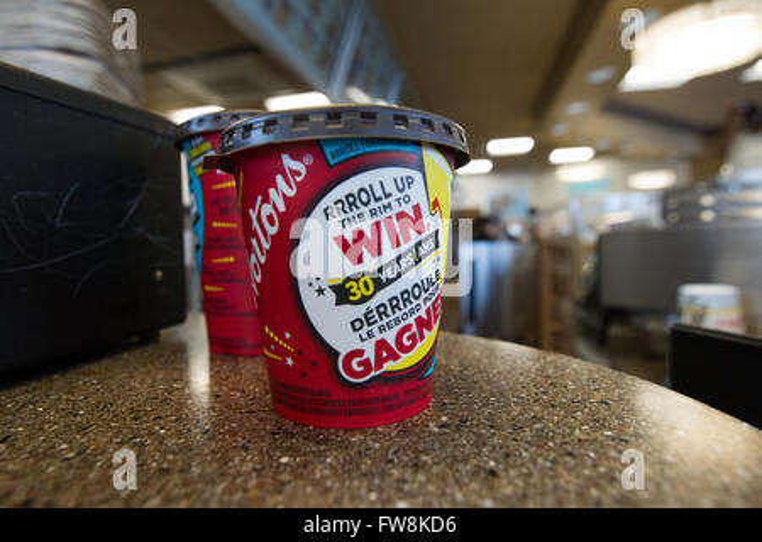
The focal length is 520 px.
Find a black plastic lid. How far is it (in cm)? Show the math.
Position in the image: (344, 129)
Edge pixels: (226, 129), (463, 129)
Size in the image = 463 − 226 = 237 px
Physical size ≈ 8.6 cm
Depth = focal length × physical size ÷ size in the image = 520 × 8.6 ÷ 237 = 18.9 cm
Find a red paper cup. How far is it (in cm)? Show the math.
Position in the image: (346, 256)
Edge pixels: (339, 107), (353, 425)
Size in the image = √((353 − 339)² + (425 − 107)²) = 318 px
Physical size ≈ 12.1 cm
Depth = focal length × physical size ÷ size in the image = 520 × 12.1 ÷ 318 = 19.8 cm
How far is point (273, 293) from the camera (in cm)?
20.4
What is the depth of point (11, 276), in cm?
25.4
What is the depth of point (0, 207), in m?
0.248
